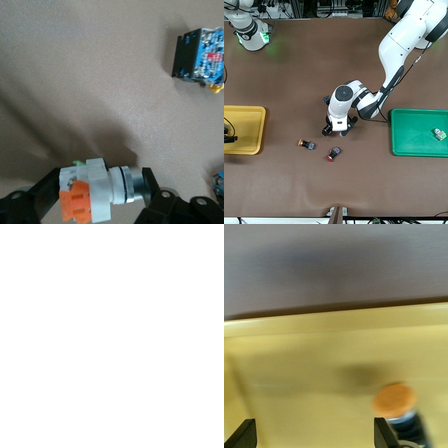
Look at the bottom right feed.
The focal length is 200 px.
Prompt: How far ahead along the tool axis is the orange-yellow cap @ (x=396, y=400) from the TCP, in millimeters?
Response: 16 mm.

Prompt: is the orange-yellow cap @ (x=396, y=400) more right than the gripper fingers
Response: Yes.

